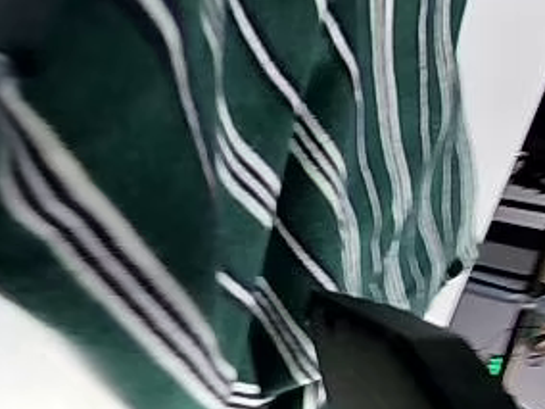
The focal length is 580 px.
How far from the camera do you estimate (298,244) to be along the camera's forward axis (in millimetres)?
154

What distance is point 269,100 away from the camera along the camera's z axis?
0.414 ft

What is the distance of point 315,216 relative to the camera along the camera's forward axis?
0.156m

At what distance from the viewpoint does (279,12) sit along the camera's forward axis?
121 mm

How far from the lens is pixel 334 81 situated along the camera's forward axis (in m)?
0.163

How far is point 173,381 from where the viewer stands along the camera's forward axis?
0.324 feet

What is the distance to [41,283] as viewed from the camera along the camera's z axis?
3.12 inches
